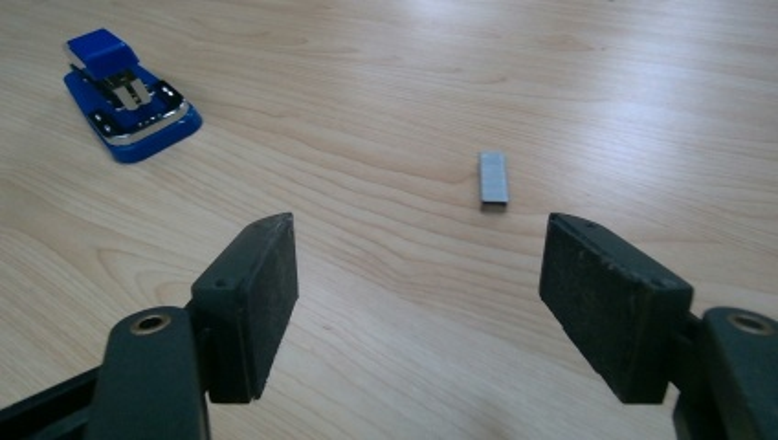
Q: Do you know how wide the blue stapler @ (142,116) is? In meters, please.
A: 0.049m
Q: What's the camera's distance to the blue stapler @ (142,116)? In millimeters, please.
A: 245mm
